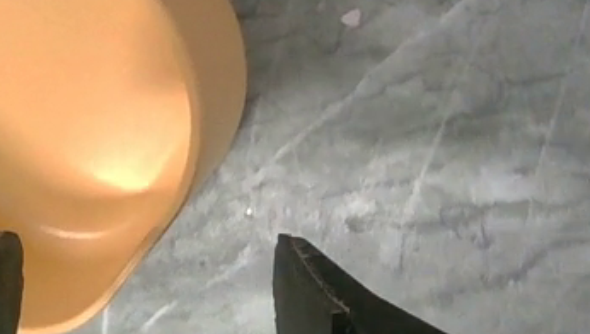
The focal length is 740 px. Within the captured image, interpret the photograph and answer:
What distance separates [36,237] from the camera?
20.2 cm

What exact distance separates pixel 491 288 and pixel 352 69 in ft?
0.21

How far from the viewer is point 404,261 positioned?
0.19 meters

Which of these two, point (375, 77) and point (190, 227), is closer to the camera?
point (375, 77)

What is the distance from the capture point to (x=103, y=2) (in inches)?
6.96

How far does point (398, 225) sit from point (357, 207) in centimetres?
1.1

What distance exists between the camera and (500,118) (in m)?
0.17

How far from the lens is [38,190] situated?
202 mm

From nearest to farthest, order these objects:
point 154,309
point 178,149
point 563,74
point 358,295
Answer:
point 358,295 → point 563,74 → point 178,149 → point 154,309

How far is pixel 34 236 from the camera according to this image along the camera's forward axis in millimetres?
202

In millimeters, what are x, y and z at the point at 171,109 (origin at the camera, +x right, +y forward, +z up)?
(-31, 183, 14)

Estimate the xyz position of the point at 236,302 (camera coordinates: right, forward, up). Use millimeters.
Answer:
(-17, 204, -37)

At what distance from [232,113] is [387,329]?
0.08m

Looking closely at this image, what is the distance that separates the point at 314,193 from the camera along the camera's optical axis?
0.19 m

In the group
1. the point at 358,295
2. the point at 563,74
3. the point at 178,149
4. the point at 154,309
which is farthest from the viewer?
the point at 154,309

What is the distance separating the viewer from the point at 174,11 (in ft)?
0.45

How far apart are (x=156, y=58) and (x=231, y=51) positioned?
1.05 inches

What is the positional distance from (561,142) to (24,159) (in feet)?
0.45

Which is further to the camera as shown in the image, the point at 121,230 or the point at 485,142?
the point at 121,230

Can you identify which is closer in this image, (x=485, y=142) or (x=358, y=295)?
(x=358, y=295)

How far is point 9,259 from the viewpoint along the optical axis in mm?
133

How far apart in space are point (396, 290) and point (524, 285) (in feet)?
0.10

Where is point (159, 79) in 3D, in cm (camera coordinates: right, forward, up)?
(-3.4, 18.1, 2.2)
